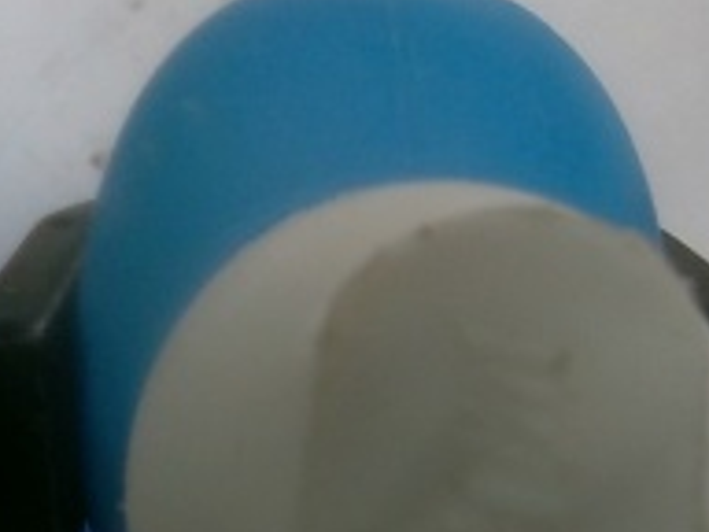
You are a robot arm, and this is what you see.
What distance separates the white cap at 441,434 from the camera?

about 61 mm

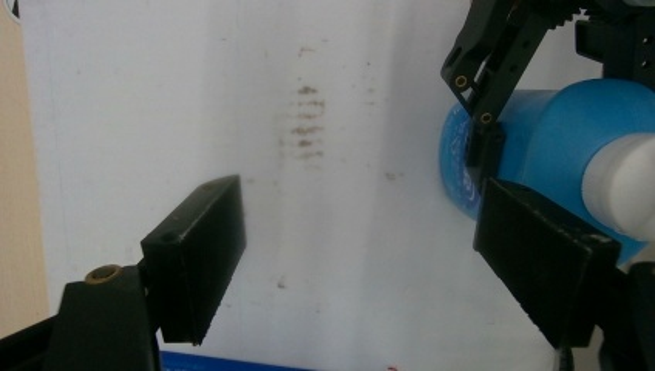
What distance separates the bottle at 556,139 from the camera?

about 122 mm

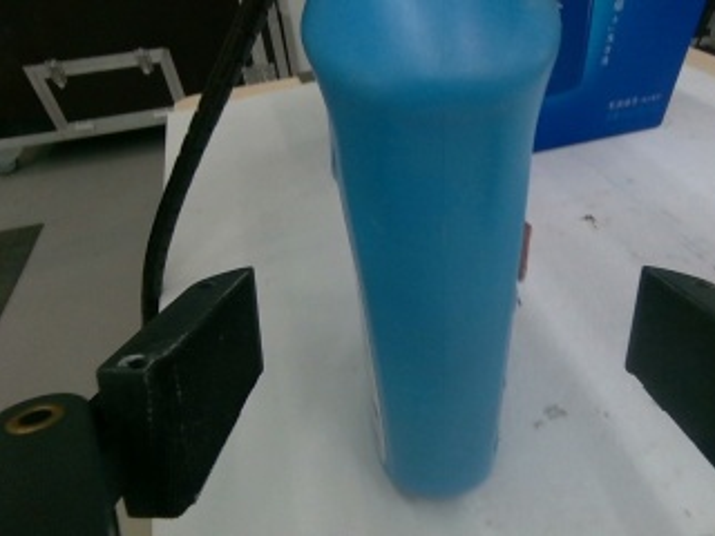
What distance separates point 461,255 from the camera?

about 101 mm

